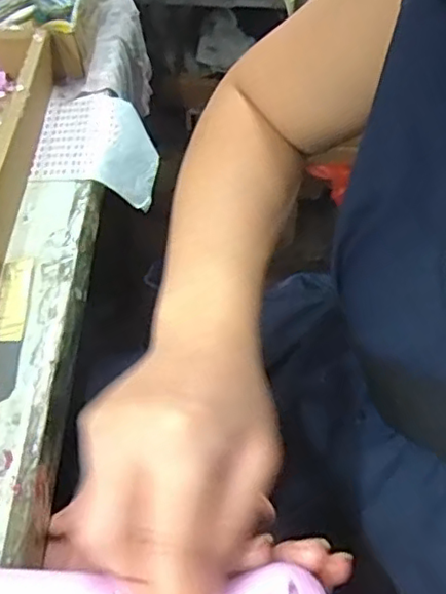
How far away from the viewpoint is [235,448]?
0.260m

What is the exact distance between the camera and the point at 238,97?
1.310 ft

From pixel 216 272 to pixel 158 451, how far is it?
0.110 metres

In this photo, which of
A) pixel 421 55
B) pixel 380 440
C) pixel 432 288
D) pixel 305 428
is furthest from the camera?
pixel 305 428

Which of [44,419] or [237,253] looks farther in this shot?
[44,419]

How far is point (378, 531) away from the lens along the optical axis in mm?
299

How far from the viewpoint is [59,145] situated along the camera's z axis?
1.732 feet

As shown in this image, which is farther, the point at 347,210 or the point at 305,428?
the point at 305,428

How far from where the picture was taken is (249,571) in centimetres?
27.0

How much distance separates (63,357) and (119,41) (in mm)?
362

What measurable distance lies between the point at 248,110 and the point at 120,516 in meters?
0.252

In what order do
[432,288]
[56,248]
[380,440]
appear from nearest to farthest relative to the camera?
1. [432,288]
2. [380,440]
3. [56,248]

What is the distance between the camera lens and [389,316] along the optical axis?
0.294m

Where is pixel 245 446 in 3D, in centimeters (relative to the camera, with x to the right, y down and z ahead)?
(0.9, 5.9, 26.3)

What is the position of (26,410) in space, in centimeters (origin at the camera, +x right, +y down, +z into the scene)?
(-12.0, 6.8, 39.1)

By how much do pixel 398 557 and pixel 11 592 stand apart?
162 mm

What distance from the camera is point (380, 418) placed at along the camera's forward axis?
1.034ft

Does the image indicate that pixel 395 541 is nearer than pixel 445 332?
No

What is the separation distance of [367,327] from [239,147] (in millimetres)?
139

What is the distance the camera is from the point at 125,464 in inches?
9.81

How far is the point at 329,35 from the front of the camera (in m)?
0.323

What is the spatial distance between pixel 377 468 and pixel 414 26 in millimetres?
194

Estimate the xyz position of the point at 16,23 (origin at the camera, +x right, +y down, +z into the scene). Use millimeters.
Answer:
(-215, -286, 628)
